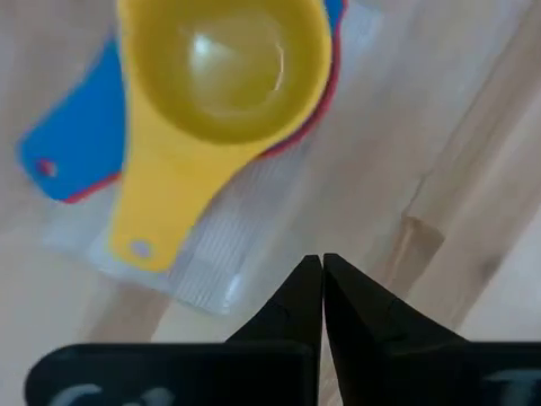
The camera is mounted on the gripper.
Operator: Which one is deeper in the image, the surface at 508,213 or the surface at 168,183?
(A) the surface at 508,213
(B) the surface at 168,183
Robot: A
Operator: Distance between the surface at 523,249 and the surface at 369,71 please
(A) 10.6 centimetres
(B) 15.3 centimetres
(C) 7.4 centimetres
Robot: B
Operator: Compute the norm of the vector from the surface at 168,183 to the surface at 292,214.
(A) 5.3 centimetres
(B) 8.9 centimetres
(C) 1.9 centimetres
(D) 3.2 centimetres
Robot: B
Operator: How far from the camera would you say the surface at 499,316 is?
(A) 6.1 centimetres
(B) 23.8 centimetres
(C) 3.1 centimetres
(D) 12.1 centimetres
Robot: B
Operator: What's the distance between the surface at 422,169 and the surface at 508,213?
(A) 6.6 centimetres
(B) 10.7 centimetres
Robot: A
